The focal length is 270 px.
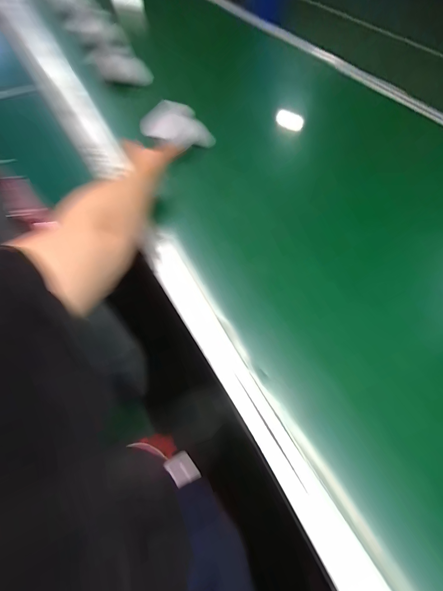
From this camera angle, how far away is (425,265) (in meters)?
0.591

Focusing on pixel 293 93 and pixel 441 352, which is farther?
pixel 293 93

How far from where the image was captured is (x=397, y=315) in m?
0.613

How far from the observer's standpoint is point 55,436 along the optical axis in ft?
1.882

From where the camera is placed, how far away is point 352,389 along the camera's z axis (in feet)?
2.014

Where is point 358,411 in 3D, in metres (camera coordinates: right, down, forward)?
(0.303, 0.254, 0.588)

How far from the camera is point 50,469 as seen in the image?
564 millimetres

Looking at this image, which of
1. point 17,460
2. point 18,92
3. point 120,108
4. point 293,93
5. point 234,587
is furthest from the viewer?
point 293,93

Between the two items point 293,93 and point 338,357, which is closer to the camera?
point 338,357

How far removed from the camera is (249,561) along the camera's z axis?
0.474 metres

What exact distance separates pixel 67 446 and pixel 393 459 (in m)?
0.669

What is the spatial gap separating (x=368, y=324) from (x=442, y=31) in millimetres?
1496

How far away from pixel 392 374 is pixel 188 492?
512 millimetres

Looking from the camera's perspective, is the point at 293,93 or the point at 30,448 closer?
the point at 30,448

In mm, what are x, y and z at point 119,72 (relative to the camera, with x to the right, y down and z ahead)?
(-297, -656, 800)

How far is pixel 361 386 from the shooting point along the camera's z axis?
2.001 feet

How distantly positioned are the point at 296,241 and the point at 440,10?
57.02 inches

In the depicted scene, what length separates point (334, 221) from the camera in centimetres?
60.0

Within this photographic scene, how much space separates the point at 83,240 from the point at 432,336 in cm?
68.4

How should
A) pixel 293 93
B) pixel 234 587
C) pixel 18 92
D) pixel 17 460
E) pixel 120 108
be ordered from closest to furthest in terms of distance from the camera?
pixel 234 587 → pixel 17 460 → pixel 18 92 → pixel 120 108 → pixel 293 93

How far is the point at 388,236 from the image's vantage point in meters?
0.602

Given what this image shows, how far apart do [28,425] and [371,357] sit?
75.4cm

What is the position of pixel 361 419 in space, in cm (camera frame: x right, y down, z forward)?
(30.3, 26.8, 57.8)
